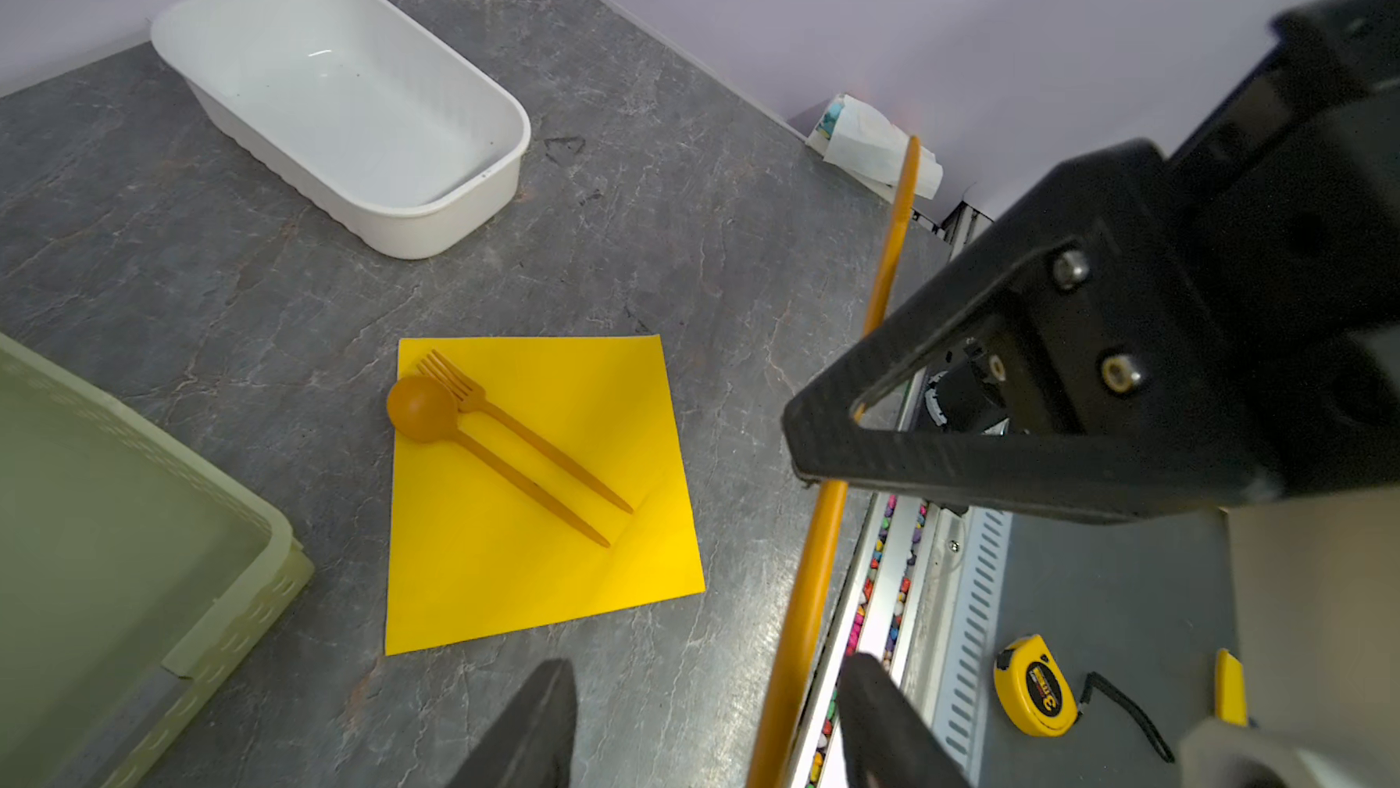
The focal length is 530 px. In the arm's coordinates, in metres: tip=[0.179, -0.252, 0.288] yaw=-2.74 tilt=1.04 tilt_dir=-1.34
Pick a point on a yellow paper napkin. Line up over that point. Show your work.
Yellow paper napkin: at (524, 577)
Where the gripper would land: (567, 722)
Offset right in the picture ≈ -0.037 m
Offset up in the picture ≈ 0.076 m
Picture right, in the arm's axes = (cos(yaw), sin(yaw)) = (cos(-2.74), sin(-2.74)) = (-0.920, -0.391)
Picture up, in the arm's axes = (-sin(yaw), cos(yaw)) = (0.391, -0.920)
Move = offset right × picture right + offset up × picture up = -0.037 × (-0.920, -0.391) + 0.076 × (0.391, -0.920) = (0.064, -0.055) m
Goal = tip + move = (0.179, -0.252) + (0.064, -0.055) = (0.243, -0.307) m
Length of the move = √(0.064² + (-0.055)²) = 0.084 m
Lined up before moving (within 0.02 m)? 0.084 ≥ 0.02, so no
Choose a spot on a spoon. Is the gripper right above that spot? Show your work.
Spoon: at (421, 409)
Where the gripper would land: (567, 722)
Offset right in the picture ≈ -0.119 m
Offset up in the picture ≈ 0.169 m
Picture right, in the arm's axes = (cos(yaw), sin(yaw)) = (cos(-2.74), sin(-2.74)) = (-0.920, -0.391)
Picture up, in the arm's axes = (-sin(yaw), cos(yaw)) = (0.391, -0.920)
Move = offset right × picture right + offset up × picture up = -0.119 × (-0.920, -0.391) + 0.169 × (0.391, -0.920) = (0.176, -0.109) m
Goal = tip + move = (0.179, -0.252) + (0.176, -0.109) = (0.355, -0.361) m
Length of the move = √(0.176² + (-0.109)²) = 0.207 m
Lined up (within 0.02 m)? 0.207 ≥ 0.02, so no
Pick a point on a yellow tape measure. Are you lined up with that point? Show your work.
Yellow tape measure: at (1036, 686)
Where the gripper would land: (567, 722)
Offset right in the picture ≈ 0.339 m
Offset up in the picture ≈ 0.020 m
Picture right, in the arm's axes = (cos(yaw), sin(yaw)) = (cos(-2.74), sin(-2.74)) = (-0.920, -0.391)
Picture up, in the arm's axes = (-sin(yaw), cos(yaw)) = (0.391, -0.920)
Move = offset right × picture right + offset up × picture up = 0.339 × (-0.920, -0.391) + 0.020 × (0.391, -0.920) = (-0.304, -0.151) m
Goal = tip + move = (0.179, -0.252) + (-0.304, -0.151) = (-0.125, -0.403) m
Length of the move = √((-0.304)² + (-0.151)²) = 0.339 m
Lined up (within 0.02 m)? 0.339 ≥ 0.02, so no
